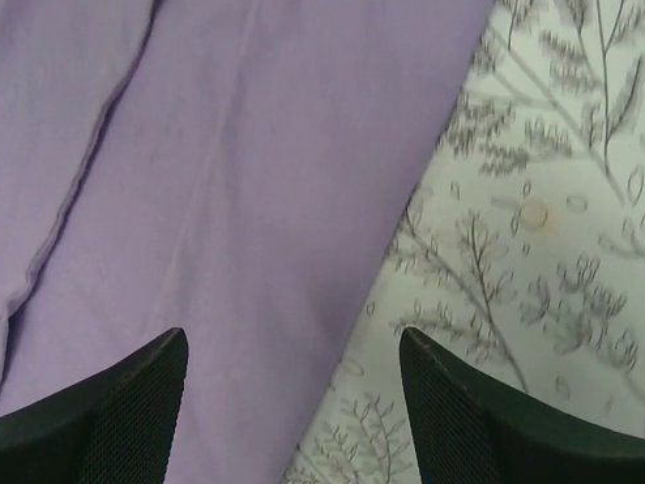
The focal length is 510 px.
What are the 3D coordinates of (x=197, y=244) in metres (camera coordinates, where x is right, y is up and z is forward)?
(-0.057, -0.001, 0.231)

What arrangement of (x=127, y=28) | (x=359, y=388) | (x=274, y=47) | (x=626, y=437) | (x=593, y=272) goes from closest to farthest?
(x=626, y=437)
(x=593, y=272)
(x=359, y=388)
(x=274, y=47)
(x=127, y=28)

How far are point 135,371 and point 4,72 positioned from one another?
0.859 ft

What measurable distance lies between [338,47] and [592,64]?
0.300ft

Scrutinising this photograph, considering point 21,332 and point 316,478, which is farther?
point 21,332

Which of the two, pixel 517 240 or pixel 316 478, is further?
pixel 316 478

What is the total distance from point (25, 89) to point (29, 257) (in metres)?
0.093

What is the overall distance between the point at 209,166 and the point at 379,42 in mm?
89

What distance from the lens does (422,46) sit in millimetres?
198

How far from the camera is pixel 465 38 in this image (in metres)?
0.192

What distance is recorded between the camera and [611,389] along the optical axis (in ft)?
0.545

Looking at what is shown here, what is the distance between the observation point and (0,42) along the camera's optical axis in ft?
0.951

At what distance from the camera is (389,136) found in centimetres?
20.0

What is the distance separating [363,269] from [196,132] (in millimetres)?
102

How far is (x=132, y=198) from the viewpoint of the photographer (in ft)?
0.814

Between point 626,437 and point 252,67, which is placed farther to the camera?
point 252,67

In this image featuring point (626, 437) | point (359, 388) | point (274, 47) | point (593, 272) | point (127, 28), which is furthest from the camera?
point (127, 28)

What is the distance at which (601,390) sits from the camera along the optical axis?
0.167 meters

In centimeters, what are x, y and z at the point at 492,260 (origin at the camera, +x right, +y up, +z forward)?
(6.0, -0.7, 18.3)

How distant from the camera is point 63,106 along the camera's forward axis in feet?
0.874

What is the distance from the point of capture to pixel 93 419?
7.9 cm

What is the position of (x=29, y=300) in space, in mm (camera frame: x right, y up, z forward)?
(-163, -33, 274)
